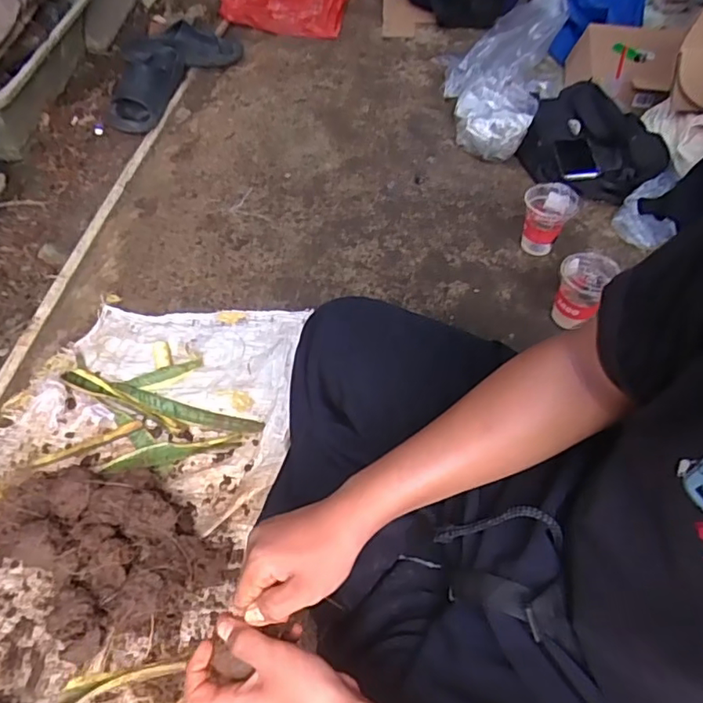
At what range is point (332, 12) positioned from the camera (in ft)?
6.46

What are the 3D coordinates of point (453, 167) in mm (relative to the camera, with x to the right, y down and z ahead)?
(239, -432, 1295)

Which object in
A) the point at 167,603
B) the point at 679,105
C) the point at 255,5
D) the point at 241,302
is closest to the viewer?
the point at 167,603

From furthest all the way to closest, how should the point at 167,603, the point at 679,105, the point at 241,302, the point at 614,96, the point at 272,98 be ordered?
the point at 272,98, the point at 614,96, the point at 679,105, the point at 241,302, the point at 167,603

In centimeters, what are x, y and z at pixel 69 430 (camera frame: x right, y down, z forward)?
(-42.5, 11.9, 83.4)

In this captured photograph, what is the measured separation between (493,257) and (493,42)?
0.74 meters

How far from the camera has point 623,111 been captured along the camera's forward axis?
1.32 metres

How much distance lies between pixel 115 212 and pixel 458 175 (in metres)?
0.76

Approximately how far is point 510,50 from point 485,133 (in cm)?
38.8

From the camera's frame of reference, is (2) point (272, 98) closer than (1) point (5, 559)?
No

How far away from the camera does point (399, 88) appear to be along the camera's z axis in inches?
62.26

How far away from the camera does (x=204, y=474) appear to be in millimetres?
790

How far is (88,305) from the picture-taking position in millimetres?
992

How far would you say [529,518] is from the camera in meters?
0.46

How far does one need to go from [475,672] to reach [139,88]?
1408 millimetres

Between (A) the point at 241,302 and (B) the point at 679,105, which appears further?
(B) the point at 679,105

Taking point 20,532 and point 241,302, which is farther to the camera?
point 241,302

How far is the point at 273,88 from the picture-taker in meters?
1.49

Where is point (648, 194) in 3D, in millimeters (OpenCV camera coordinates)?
(606, -320, 1134)

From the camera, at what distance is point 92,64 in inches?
55.77

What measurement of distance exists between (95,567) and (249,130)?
1.06 metres

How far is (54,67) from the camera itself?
1261mm

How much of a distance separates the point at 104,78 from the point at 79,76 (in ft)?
0.20
